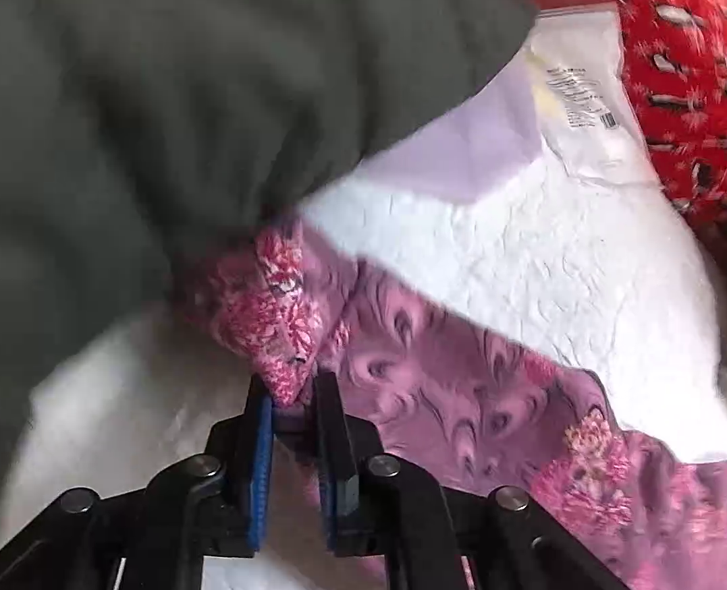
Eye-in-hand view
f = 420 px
The white paper packet at x=577, y=107 appears at a camera distance of 28.7 cm.
The white paper packet at x=577, y=107 and the point at x=356, y=533 are 34.8 cm apart.
The distance between the lens and the point at x=593, y=81 is 29.2 cm.
The real-world distance between the point at x=593, y=154 and the point at x=593, y=81 is approximately 8.5 cm.
